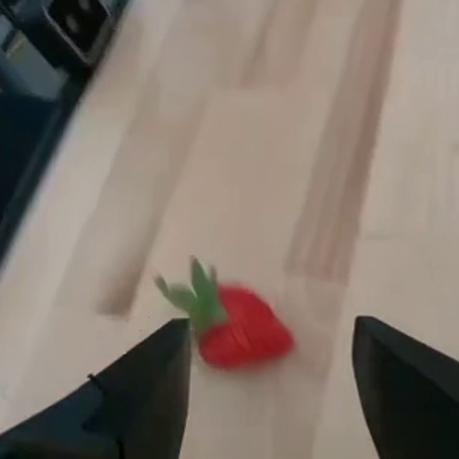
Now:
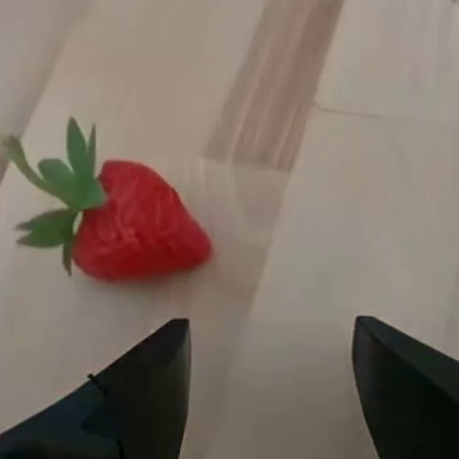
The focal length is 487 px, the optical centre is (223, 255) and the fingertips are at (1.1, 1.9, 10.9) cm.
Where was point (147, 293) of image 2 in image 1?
[250, 379]
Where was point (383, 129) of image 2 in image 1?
[412, 247]
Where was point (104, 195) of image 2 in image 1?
[220, 310]
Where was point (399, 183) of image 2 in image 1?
[428, 286]
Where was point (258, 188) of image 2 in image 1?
[324, 296]
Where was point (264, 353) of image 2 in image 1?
[337, 422]
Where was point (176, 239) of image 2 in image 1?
[267, 335]
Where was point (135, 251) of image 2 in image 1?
[240, 345]
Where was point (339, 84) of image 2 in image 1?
[377, 216]
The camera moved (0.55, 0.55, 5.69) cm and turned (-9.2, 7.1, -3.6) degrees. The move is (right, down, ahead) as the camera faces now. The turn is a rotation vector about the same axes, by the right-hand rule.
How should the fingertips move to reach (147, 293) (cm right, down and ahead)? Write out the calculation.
Same point in image 1: (250, 379)
Lens distortion: small
Corrected for the turn = (250, 379) rotated by (9.2, -7.1, 3.6) degrees = (184, 298)
Shift in x = 184 - 147 = 37 px
Pixels from centre = 184 - 223 = -39 px
Depth = (focal length × move right - pixels from centre × move ahead) / shift = (487 × 0.55 - (-39) × 5.69) / 37 = (267.85 - (-221.91)) / 37 = 489.76 / 37 = 13.2 cm
Right of the camera = (x - centre x) × depth / focal length = (147 - 223) × 13.2 / 487 = -2.1 cm
Down from the camera = (y - centre y) × depth / focal length = (293 - 255) × 13.2 / 487 = 1.0 cm
From the fingertips = (right, down, depth) - fingertips = (-2.1, 1.0, 13.2) - (1.1, 1.9, 10.9) = (-3.2, -0.9, 2.3) cm
If I closed now, would that point be between the fingertips? no
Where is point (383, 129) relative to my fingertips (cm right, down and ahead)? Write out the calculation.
Same point in image 1: (412, 247)
Lens distortion: small
Corrected for the turn = (412, 247) rotated by (9.2, -7.1, 3.6) degrees = (350, 180)
Shift in y = 180 - 129 = 51 px
Pixels from centre = 180 - 255 = -75 px
Depth = (focal length × move down - pixels from centre × move ahead) / shift = (487 × 0.55 - (-75) × 5.69) / 51 = (267.85 - (-426.75)) / 51 = 694.6 / 51 = 13.6 cm
Right of the camera = (x - centre x) × depth / focal length = (383 - 223) × 13.6 / 487 = 4.5 cm
Down from the camera = (y - centre y) × depth / focal length = (129 - 255) × 13.6 / 487 = -3.5 cm
From the fingertips = (right, down, depth) - fingertips = (4.5, -3.5, 13.6) - (1.1, 1.9, 10.9) = (3.4, -5.4, 2.7) cm
If I closed now, would that point be between the fingertips? no
